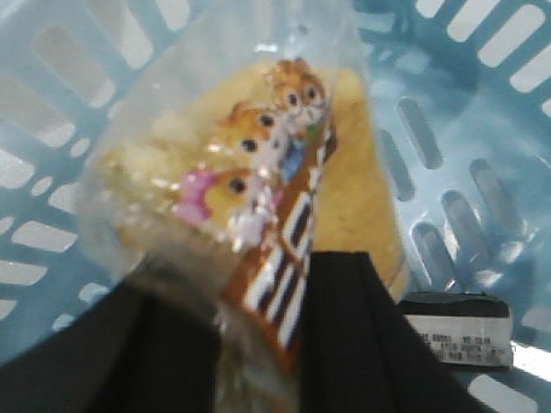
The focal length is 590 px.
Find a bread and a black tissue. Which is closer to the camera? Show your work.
Bread: at (241, 151), depth: about 9.5 cm
Black tissue: at (458, 325), depth: about 24.7 cm
Depths: 9.5 < 24.7
Closer: bread
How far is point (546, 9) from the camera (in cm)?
23.5
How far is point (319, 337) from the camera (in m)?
0.086
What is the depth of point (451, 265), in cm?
28.4
